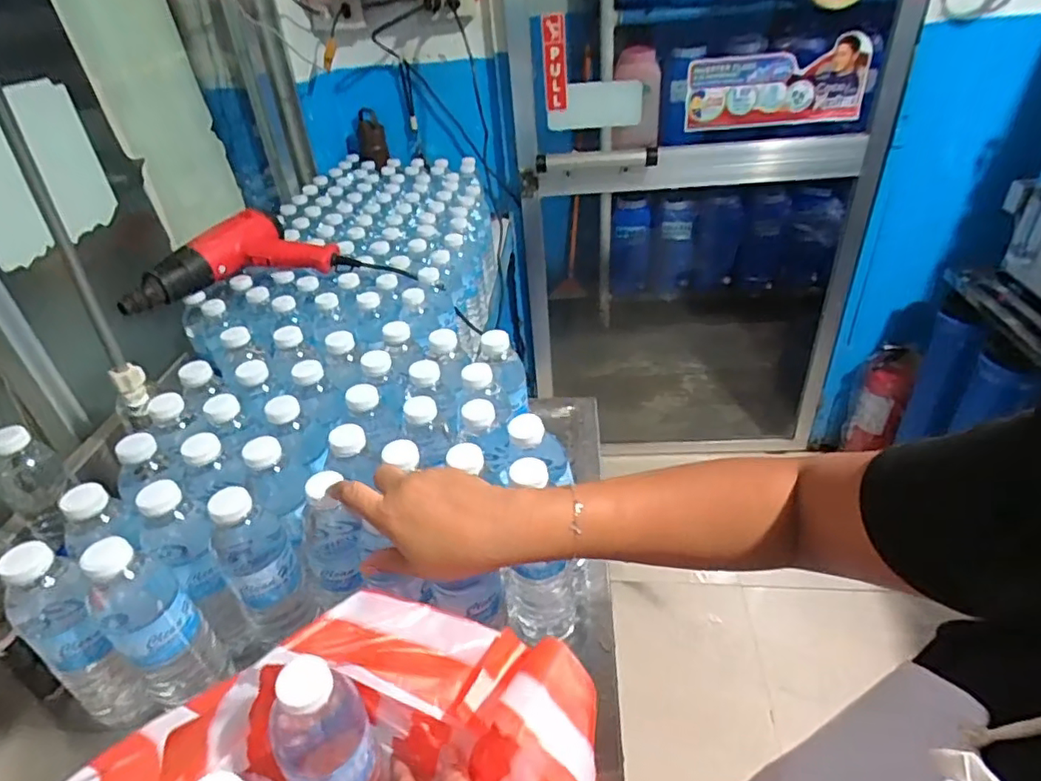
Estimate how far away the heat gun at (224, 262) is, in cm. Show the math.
Edge pixels: (119, 301), (339, 253)
Real span ~ 34.0 cm
Apparent span = sqrt((339 - 119)**2 + (301 - 253)**2) = 225 px
Focal length ~ 590 px
Depth = focal length * real span / apparent span = 590 * 34.0 / 225 = 89.2 cm
